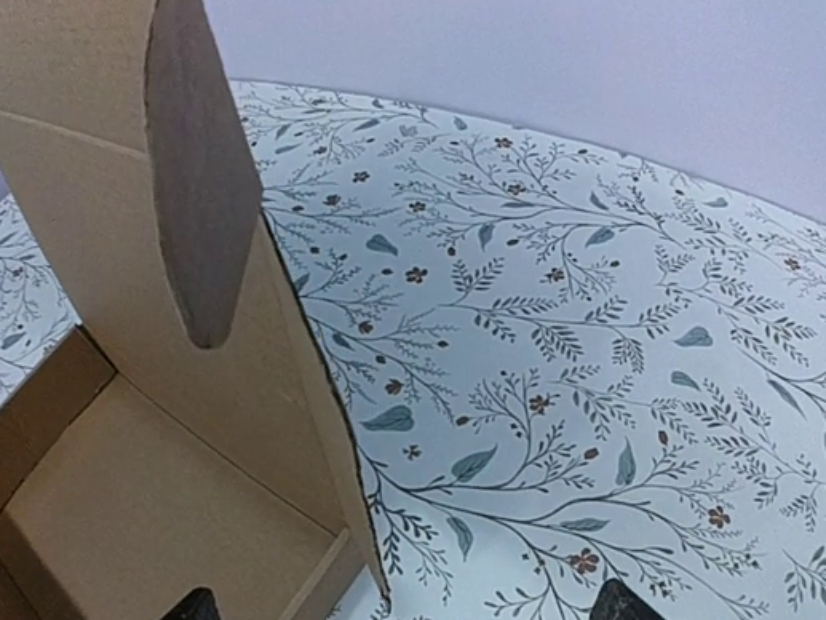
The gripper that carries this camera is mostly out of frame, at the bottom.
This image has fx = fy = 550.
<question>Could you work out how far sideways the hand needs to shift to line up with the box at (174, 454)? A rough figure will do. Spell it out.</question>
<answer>left by fifteen centimetres</answer>
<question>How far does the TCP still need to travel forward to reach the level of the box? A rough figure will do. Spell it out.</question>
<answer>twenty-two centimetres</answer>
